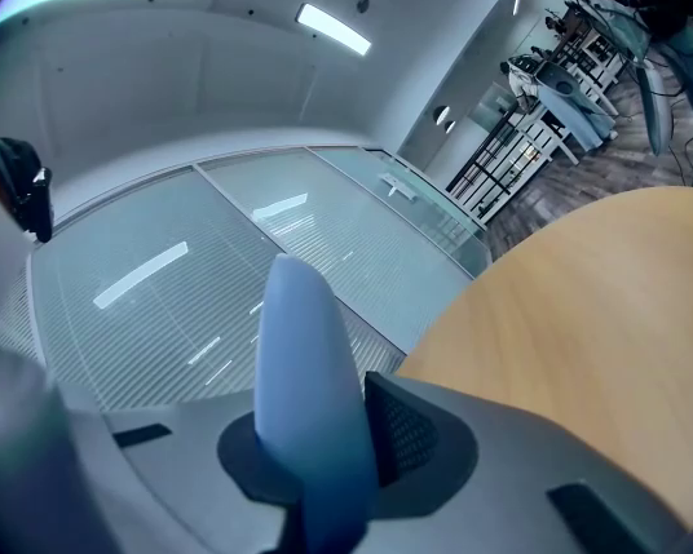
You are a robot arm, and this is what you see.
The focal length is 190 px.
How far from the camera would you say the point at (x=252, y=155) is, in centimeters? 132.4 cm
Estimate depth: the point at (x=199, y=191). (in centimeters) 91.7 cm
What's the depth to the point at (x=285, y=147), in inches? 61.9 in
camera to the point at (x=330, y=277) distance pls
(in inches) 36.8 in
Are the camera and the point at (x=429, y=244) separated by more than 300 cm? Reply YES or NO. NO
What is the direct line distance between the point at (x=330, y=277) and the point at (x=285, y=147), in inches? 56.2 in
